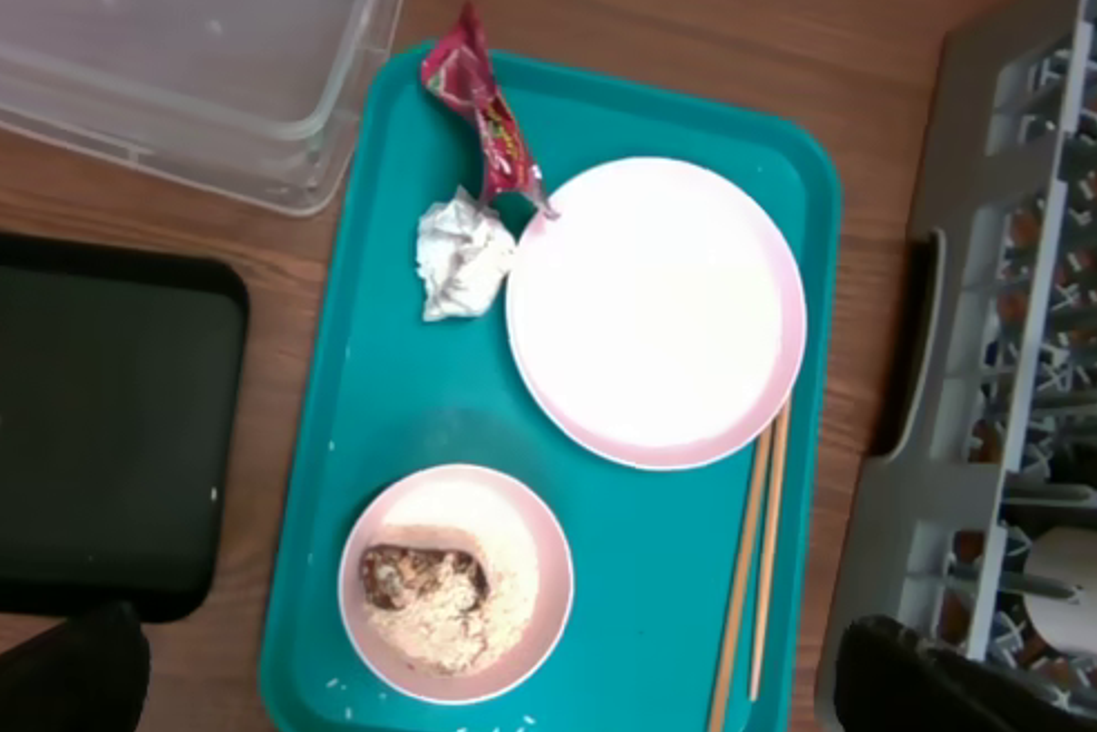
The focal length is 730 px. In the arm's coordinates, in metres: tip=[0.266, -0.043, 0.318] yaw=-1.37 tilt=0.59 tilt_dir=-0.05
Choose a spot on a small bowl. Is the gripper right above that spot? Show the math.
Small bowl: at (500, 677)
Spot straight below the gripper: (396, 511)
Offset right in the image: about 0.056 m
Offset up in the image: about -0.086 m
Image right, in the arm's axes = (cos(yaw), sin(yaw)) = (cos(-1.37), sin(-1.37)) = (0.199, -0.980)
Image up, in the arm's axes = (-sin(yaw), cos(yaw)) = (0.980, 0.199)
Move = offset right * image right + offset up * image up = 0.056 * (0.199, -0.980) + (-0.086) * (0.980, 0.199) = (-0.073, -0.072) m
Target = tip + move = (0.266, -0.043) + (-0.073, -0.072) = (0.193, -0.115) m
Distance to move = sqrt((-0.073)^2 + (-0.072)^2) = 0.103 m
Lined up (within 0.02 m)? 0.103 >= 0.02, so no
